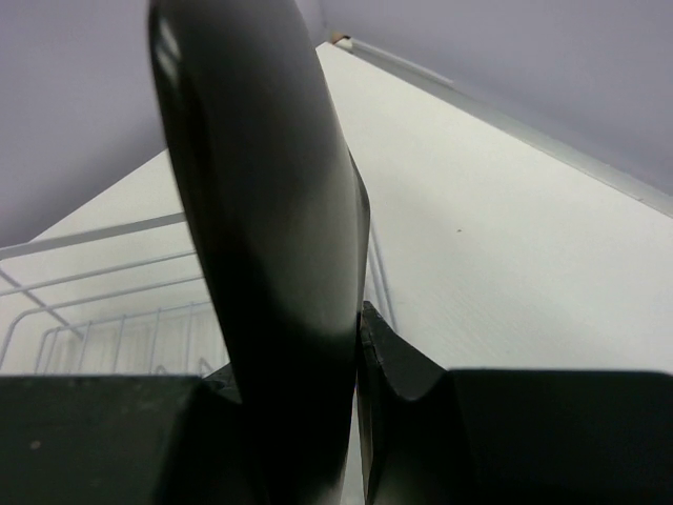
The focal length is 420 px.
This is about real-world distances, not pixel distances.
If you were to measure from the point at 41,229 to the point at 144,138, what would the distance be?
16.1cm

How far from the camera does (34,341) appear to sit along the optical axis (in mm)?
374

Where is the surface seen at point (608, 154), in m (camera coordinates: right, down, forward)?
(0.265, -0.093, 0.393)

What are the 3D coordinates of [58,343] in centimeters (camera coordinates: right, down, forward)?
(-24.7, 8.3, 36.9)

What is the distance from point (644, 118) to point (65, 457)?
450 millimetres

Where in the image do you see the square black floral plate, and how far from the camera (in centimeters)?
(274, 243), 6.4 centimeters

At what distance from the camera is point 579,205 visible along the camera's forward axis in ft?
1.188

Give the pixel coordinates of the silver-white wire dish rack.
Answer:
(105,305)

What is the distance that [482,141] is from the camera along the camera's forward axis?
1.377ft

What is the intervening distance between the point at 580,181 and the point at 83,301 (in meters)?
0.474

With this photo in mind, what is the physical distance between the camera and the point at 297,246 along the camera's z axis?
0.239 feet

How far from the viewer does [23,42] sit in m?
0.377

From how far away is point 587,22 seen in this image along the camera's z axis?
1.097ft

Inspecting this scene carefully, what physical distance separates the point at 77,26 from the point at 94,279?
245mm

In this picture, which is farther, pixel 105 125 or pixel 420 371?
pixel 105 125

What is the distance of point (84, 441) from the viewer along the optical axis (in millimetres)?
30

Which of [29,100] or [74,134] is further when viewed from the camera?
[74,134]

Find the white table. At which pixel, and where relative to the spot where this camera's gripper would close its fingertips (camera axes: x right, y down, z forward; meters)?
(505,231), offset (0.150, -0.037, 0.211)

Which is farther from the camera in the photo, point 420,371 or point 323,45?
point 323,45

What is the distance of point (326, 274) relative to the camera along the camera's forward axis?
8.8cm
